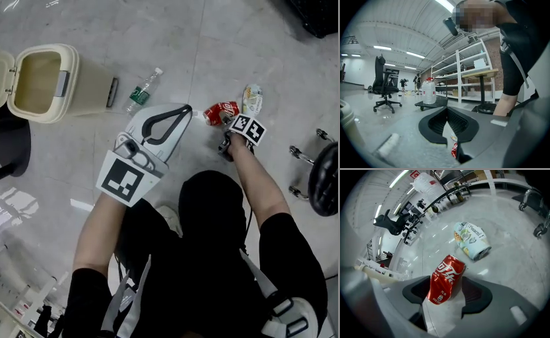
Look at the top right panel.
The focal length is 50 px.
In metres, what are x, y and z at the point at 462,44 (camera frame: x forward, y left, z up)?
(2.034, -0.812, 1.874)

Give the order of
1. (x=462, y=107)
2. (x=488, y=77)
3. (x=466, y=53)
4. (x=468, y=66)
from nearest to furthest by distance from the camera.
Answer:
(x=488, y=77), (x=462, y=107), (x=466, y=53), (x=468, y=66)

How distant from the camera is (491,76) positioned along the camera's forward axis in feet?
2.62

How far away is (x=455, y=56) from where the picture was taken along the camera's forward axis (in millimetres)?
2021

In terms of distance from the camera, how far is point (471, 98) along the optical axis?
1.38 m

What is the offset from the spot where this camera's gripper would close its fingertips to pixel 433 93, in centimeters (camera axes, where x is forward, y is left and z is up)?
(82.9, 25.1, -16.3)

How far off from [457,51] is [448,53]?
1.41 metres

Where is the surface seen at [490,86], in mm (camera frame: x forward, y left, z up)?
(1424, -1604, -139)

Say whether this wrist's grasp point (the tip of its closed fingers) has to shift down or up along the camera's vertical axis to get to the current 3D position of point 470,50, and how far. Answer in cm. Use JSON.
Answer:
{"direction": "up", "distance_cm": 125.2}

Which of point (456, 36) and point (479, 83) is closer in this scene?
point (479, 83)

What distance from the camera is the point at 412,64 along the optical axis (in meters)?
4.46

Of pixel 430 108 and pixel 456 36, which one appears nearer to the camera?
pixel 430 108

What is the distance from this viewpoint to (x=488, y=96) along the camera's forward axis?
1.33 metres

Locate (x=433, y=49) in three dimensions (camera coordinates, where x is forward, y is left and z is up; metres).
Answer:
(2.755, 0.767, 2.112)

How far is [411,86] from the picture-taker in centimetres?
545.2

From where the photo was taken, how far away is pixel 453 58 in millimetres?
2205

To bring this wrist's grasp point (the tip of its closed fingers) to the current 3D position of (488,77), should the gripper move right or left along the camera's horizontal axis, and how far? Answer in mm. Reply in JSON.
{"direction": "right", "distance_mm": 974}

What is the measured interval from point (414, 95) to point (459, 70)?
271.2 cm

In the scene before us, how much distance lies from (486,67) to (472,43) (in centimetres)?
162.0

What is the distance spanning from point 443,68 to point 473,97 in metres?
1.76

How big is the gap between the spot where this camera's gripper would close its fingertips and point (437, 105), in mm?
795

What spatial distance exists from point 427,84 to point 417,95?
238.0 centimetres

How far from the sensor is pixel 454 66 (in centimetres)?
210.3

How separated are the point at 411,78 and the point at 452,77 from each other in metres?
5.72

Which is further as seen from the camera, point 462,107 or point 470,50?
point 470,50

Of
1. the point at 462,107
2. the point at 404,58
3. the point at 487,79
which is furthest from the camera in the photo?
the point at 404,58

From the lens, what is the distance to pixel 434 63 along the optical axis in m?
4.15
